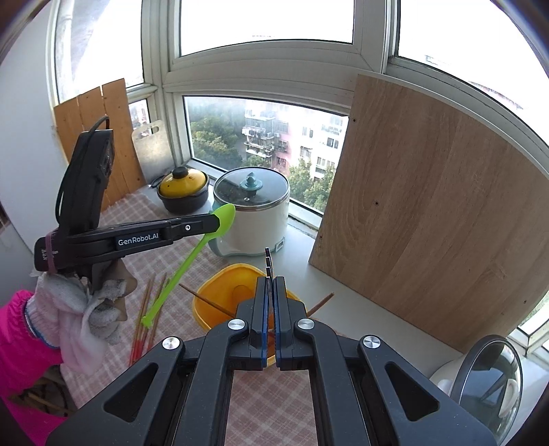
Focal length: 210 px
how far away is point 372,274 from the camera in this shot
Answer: 38.7 centimeters
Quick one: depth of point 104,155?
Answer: 11.8 centimeters
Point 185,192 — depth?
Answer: 55.3 centimeters
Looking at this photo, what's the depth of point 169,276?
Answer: 44.5 centimeters
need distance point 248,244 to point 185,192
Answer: 25.0 centimeters
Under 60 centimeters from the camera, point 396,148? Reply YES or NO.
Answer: YES
